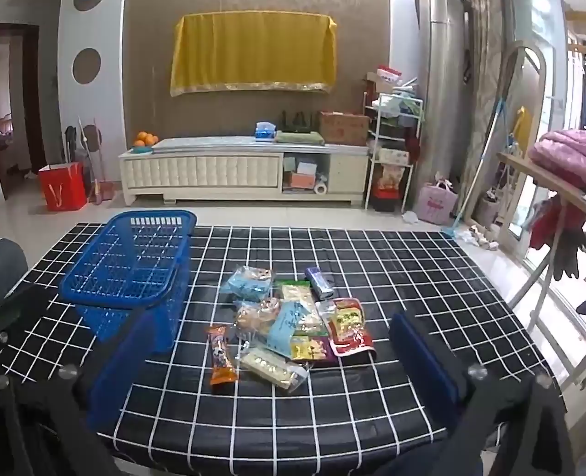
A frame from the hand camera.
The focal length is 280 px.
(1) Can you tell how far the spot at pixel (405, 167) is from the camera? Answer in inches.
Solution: Depth: 71.7 in.
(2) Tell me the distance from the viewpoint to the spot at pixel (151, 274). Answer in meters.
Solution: The spot at pixel (151, 274) sits about 0.533 m away.
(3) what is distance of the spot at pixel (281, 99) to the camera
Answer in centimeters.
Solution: The depth is 187.9 cm.
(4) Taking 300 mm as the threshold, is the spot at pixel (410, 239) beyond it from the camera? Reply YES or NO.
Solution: YES.
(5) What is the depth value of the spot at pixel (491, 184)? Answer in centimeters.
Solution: Approximately 196.4 cm.
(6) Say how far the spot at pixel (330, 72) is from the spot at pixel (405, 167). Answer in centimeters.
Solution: Approximately 85.1 cm.
